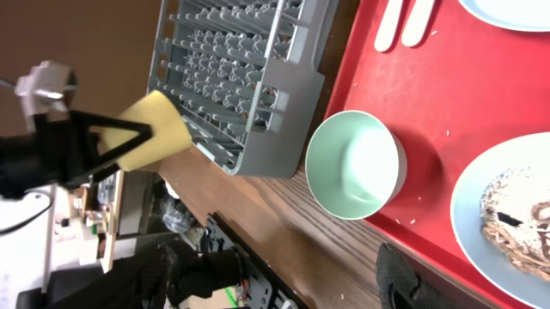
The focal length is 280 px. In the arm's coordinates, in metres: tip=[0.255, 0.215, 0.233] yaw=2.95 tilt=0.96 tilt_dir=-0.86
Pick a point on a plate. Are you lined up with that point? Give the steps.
Plate: pixel (524, 151)
Spot straight below the gripper: (453, 214)
Offset right in the picture ≈ 0.046 m
Offset up in the picture ≈ 0.049 m
Picture right, in the arm's axes = (cos(yaw), sin(yaw)) = (cos(2.95), sin(2.95)) = (-0.982, 0.190)
Picture up, in the arm's axes = (-sin(yaw), cos(yaw)) = (-0.190, -0.982)
Move = offset right * picture right + offset up * picture up = 0.046 * (-0.982, 0.190) + 0.049 * (-0.190, -0.982) = (-0.054, -0.039) m
Goal = tip + move = (0.255, 0.215) + (-0.054, -0.039) = (0.201, 0.176) m
Distance to move = sqrt((-0.054)^2 + (-0.039)^2) = 0.067 m
Lined up (within 0.02 m)? 0.067 >= 0.02, so no
